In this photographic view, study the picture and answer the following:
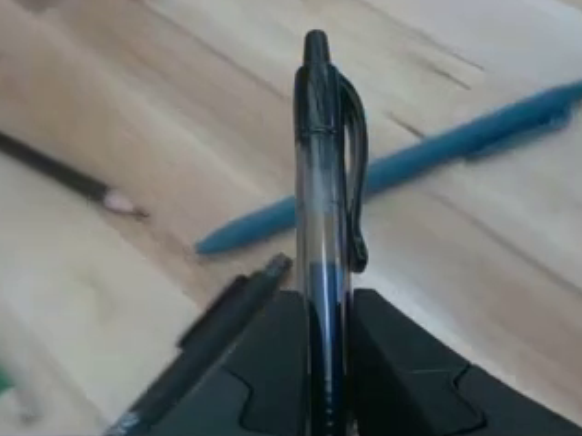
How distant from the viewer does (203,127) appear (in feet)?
0.71

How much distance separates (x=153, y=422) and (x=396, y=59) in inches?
5.97

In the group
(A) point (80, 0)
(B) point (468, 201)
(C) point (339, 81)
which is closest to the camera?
(C) point (339, 81)

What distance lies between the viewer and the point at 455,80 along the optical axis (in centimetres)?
21.8

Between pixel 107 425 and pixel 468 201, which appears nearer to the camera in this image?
pixel 107 425

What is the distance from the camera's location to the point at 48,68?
23.5cm

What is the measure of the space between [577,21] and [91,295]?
202 mm

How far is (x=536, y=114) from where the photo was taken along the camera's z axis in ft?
0.67

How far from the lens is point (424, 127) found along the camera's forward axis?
8.29 inches

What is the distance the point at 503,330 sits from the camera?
0.18 m

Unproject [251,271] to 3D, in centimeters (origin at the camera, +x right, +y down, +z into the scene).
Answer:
(-1.3, 1.7, 19.3)

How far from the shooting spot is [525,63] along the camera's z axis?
0.22 m

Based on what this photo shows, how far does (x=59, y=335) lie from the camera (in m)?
0.19

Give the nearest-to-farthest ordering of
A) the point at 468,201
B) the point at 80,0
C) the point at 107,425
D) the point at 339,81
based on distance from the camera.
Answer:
the point at 339,81
the point at 107,425
the point at 468,201
the point at 80,0

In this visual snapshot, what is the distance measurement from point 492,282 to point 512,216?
0.079 feet

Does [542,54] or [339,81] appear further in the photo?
[542,54]

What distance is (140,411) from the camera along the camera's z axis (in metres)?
0.17

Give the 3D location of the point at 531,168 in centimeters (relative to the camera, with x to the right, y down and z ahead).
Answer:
(8.0, -1.7, 20.1)

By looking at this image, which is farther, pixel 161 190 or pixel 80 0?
pixel 80 0

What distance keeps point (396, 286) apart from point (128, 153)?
0.349 feet

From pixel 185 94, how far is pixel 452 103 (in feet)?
0.32

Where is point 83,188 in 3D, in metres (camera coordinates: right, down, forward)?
(-0.073, -0.010, 0.207)
